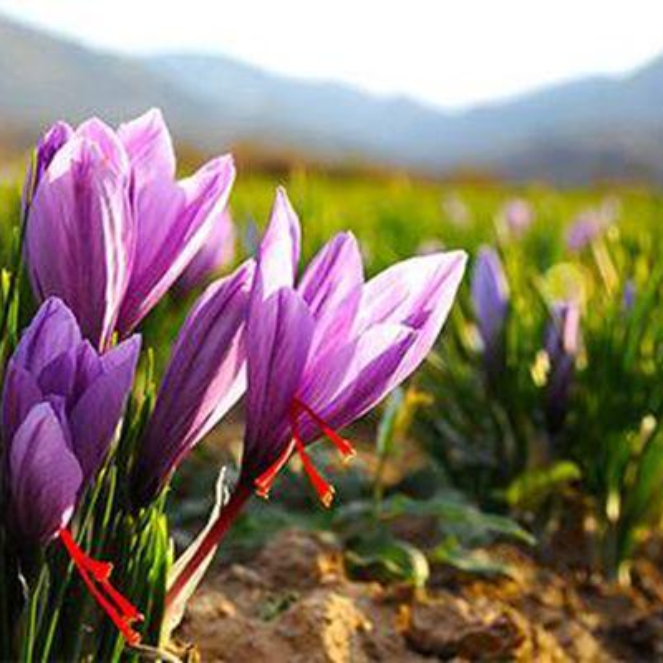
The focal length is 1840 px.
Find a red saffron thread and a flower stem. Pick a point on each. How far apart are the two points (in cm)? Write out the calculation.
Red saffron thread: pixel (103, 589), depth ≈ 33.2 cm
Flower stem: pixel (211, 539), depth ≈ 33.2 cm
Gap across the image ≈ 2.1 cm
Depth gap = 33.2 − 33.2 = 0.0 cm
Total distance = √(gap across the image² + depth gap²) = √(2.1² + 0.0²) = 2.1 cm
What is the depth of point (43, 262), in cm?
33.1
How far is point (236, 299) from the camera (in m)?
0.328
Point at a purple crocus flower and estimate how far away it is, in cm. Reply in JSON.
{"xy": [322, 352], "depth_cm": 32.4}
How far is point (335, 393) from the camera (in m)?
0.322
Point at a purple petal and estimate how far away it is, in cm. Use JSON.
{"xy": [198, 380], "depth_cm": 32.7}
